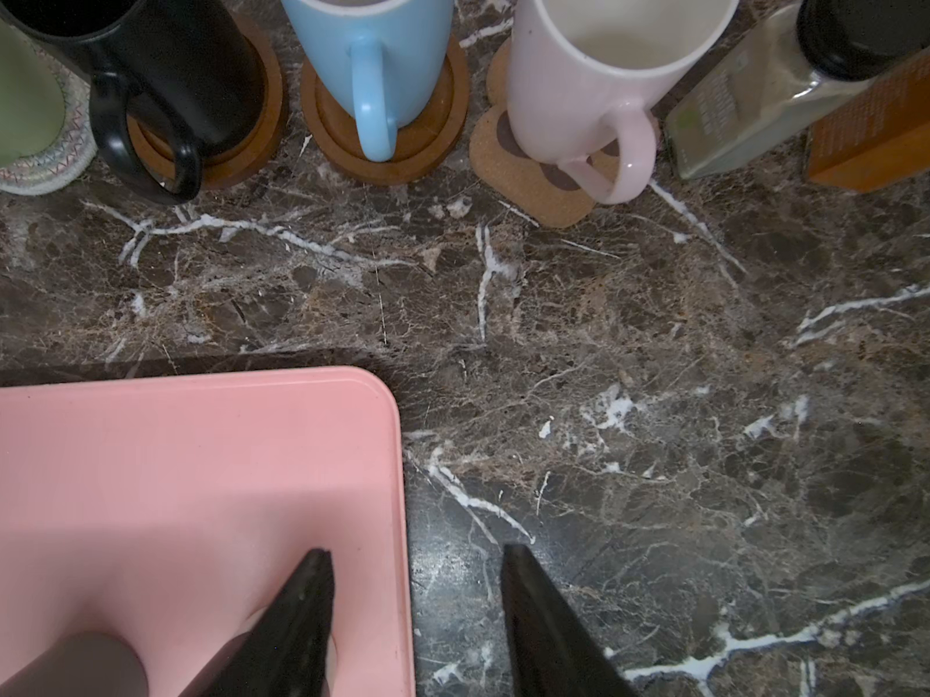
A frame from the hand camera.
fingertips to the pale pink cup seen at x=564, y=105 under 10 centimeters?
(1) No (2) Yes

1

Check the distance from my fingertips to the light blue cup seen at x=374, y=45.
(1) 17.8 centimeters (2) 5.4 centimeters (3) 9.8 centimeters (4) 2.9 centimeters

1

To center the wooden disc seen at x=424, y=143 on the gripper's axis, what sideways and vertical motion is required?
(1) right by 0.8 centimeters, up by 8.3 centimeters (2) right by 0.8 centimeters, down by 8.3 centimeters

1

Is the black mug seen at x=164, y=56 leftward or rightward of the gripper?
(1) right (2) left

2

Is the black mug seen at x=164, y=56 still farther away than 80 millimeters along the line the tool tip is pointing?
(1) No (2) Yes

2

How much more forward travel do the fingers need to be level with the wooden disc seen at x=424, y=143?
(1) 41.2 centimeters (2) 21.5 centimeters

2

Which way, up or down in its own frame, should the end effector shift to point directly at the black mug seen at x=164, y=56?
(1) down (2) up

2

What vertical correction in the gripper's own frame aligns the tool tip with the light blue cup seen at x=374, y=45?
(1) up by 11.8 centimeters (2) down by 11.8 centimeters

1

